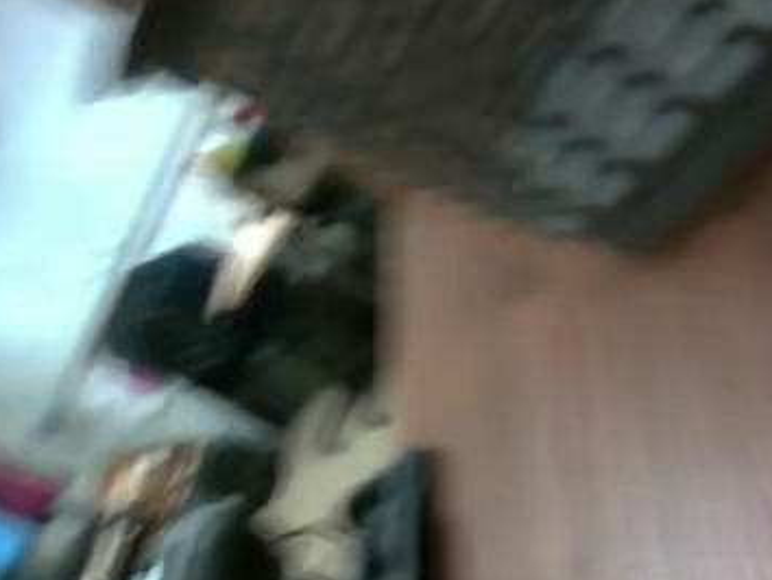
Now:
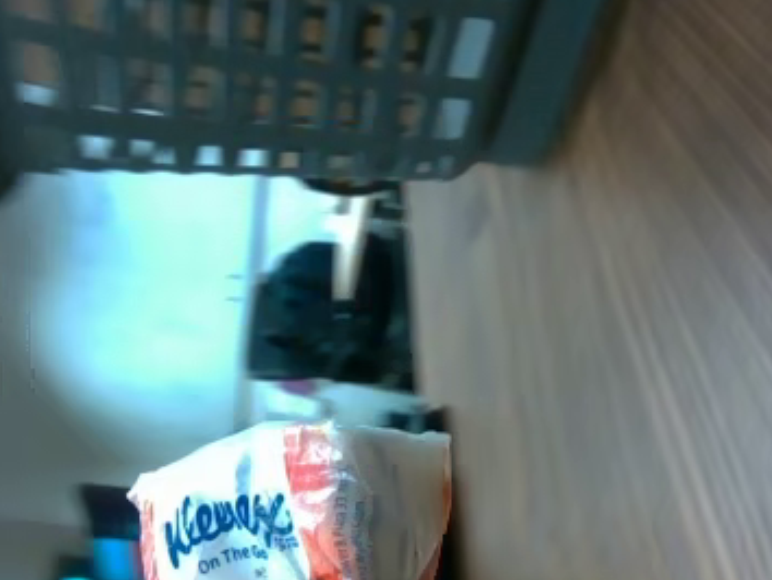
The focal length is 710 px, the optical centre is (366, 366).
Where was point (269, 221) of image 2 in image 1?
[171, 212]
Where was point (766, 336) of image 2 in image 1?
out of view
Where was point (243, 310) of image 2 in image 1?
[103, 288]
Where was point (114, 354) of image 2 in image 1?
out of view
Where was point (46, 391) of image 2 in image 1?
out of view
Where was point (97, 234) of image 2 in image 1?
out of view
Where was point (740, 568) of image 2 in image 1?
out of view
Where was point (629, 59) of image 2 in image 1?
out of view
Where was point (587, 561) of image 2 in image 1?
out of view
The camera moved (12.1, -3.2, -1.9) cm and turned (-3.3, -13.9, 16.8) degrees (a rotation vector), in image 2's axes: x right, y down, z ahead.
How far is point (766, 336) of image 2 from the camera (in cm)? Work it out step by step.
Same point in image 1: out of view, so can't triangulate
Depth: about 18.0 cm
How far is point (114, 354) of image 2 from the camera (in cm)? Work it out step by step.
Same point in image 1: out of view, so can't triangulate
Depth: about 323.7 cm
